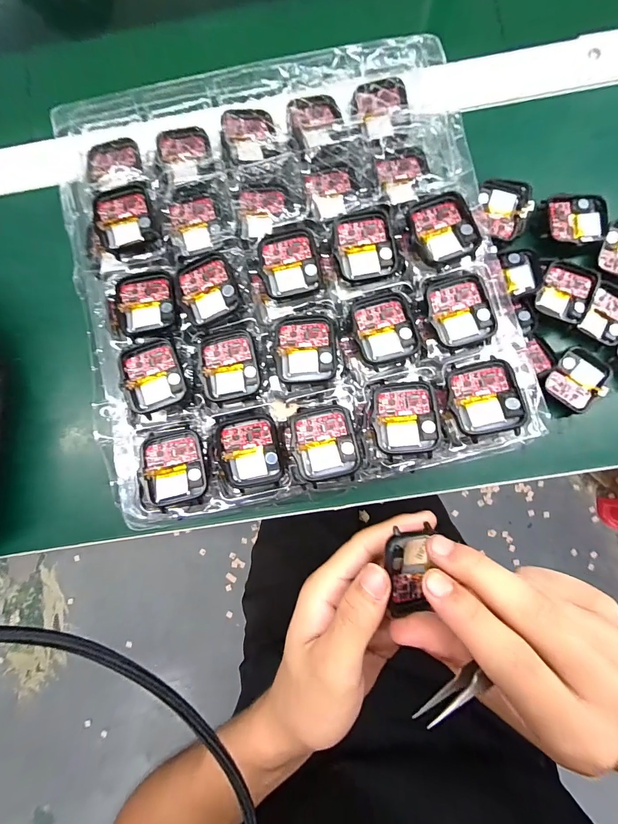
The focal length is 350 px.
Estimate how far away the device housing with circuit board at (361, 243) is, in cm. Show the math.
Endpoints: (356, 215), (370, 280)
True size ~ 4.3 cm
Apparent size = sqrt((370 - 356)**2 + (280 - 215)**2) = 66 px
Distance = focal length * true size / apparent size = 350 * 4.3 / 66 = 22.8 cm
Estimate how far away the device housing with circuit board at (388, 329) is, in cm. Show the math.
Endpoints: (374, 296), (392, 361)
True size ~ 4.2 cm
Apparent size = sqrt((392 - 374)**2 + (361 - 296)**2) = 67 px
Distance = focal length * true size / apparent size = 350 * 4.2 / 67 = 21.9 cm
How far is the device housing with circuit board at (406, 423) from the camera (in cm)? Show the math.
Endpoints: (406, 384), (405, 455)
True size ~ 4.2 cm
Apparent size = sqrt((406 - 405)**2 + (455 - 384)**2) = 71 px
Distance = focal length * true size / apparent size = 350 * 4.2 / 71 = 20.7 cm
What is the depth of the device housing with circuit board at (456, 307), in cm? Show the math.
Endpoints: (453, 278), (467, 346)
True size ~ 4.3 cm
Apparent size = sqrt((467 - 453)**2 + (346 - 278)**2) = 69 px
Distance = focal length * true size / apparent size = 350 * 4.3 / 69 = 21.8 cm
